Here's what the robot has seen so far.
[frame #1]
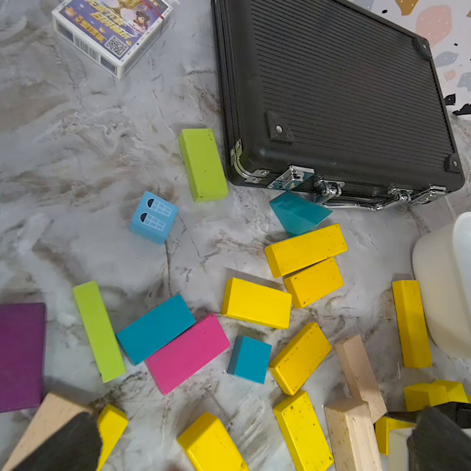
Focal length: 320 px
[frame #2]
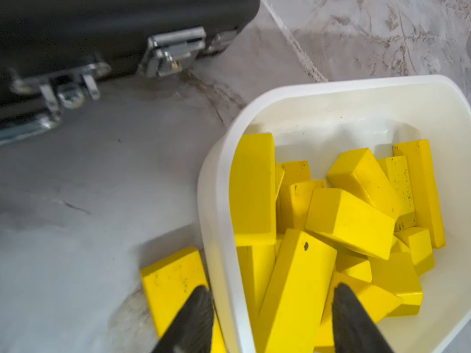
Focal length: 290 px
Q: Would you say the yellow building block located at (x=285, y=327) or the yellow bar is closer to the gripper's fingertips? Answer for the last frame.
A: the yellow building block
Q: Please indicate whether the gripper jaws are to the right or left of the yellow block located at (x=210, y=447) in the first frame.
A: right
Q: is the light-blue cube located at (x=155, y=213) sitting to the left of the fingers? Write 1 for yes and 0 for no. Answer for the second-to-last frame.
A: 1
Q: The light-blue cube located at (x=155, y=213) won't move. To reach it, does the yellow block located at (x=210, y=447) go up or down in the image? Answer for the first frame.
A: up
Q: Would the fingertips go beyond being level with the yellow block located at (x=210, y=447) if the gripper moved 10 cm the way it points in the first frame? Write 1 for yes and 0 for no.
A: 1
